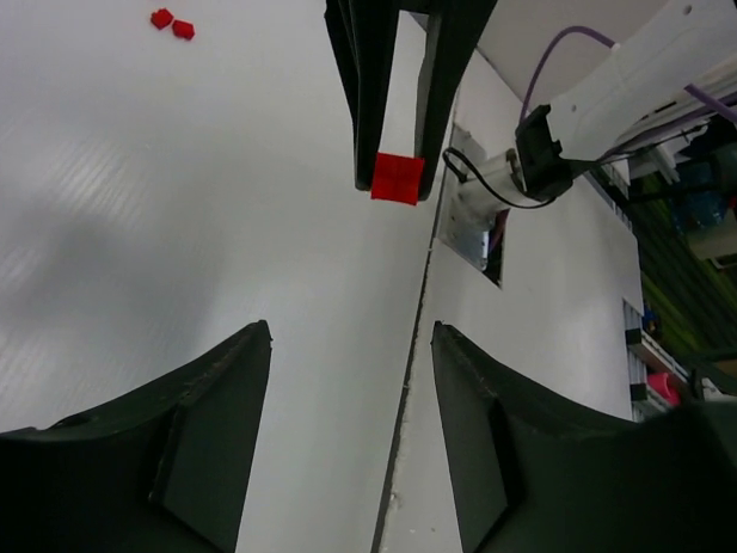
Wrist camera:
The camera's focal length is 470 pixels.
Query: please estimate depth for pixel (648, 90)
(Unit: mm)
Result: I'd estimate 389 mm.
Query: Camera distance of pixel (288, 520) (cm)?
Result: Roughly 34 cm.
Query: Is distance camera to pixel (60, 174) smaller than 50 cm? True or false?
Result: True
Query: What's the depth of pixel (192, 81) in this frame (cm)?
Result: 39 cm from the camera.
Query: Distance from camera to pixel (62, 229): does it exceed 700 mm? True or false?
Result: False
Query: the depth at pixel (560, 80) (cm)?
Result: Close to 78 cm.
